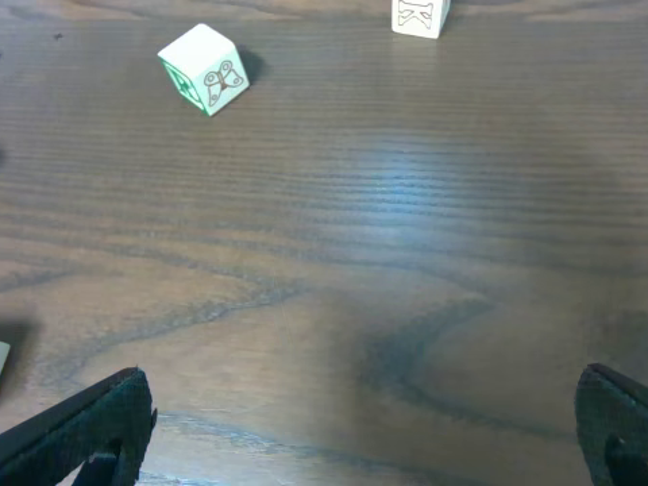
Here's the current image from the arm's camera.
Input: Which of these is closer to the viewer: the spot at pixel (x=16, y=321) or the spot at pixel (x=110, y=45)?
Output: the spot at pixel (x=16, y=321)
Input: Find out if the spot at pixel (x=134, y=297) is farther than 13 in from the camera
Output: no
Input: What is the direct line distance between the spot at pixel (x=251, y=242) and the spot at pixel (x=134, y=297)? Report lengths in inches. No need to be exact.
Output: approximately 2 in
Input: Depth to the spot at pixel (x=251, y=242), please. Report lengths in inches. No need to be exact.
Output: approximately 8 in
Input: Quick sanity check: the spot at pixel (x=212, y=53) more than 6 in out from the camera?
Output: yes
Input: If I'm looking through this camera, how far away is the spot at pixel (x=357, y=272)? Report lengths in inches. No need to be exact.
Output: approximately 8 in
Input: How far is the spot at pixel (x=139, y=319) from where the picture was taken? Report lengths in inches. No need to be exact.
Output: approximately 8 in
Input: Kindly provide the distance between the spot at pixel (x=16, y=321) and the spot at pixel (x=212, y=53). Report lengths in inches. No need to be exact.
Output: approximately 6 in
